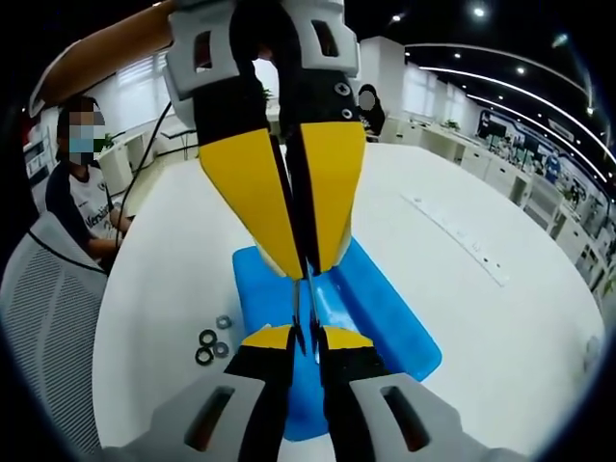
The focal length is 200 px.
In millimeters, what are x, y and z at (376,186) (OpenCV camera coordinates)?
(155, -101, 438)

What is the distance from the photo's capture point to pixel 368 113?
1.90m

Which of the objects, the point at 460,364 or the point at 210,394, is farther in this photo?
the point at 460,364

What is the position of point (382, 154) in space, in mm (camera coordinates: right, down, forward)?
(266, -276, 666)

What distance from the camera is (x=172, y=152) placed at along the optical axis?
3453mm

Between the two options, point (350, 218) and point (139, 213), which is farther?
point (139, 213)

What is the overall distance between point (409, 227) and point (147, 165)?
4400mm

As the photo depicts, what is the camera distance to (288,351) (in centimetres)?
7.6

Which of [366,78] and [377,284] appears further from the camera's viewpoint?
[366,78]

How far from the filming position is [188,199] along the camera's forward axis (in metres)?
0.37

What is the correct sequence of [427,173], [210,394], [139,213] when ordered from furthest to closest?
[427,173] > [139,213] > [210,394]

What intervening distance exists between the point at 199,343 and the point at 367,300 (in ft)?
0.56

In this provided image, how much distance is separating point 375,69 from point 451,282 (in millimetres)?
4270

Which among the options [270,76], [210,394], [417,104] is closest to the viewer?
[210,394]

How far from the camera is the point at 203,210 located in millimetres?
337

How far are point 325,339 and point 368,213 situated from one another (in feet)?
0.94

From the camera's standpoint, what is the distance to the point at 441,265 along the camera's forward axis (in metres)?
0.25

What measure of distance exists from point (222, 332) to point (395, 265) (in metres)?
0.22

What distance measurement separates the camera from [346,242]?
2.58 inches

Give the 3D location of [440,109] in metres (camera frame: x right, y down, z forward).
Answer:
(3.446, -3.216, 3.811)

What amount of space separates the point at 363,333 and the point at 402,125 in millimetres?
3702

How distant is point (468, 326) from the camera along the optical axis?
16.5 centimetres

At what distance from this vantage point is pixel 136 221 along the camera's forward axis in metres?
0.31
